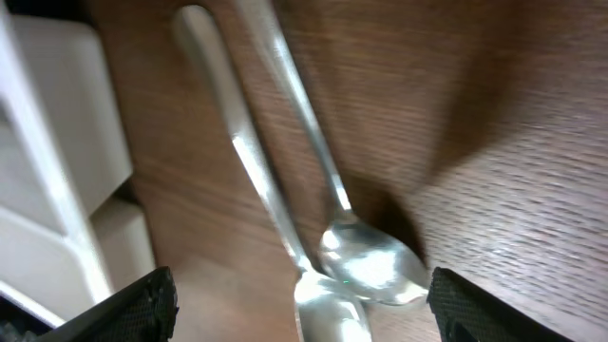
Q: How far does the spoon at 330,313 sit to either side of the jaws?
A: right 15 mm
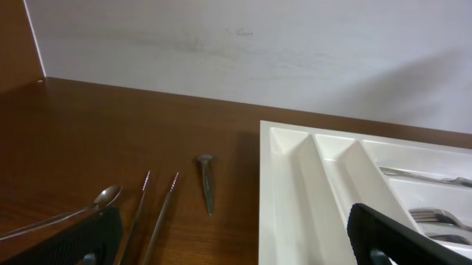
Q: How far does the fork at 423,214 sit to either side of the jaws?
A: right 265 mm
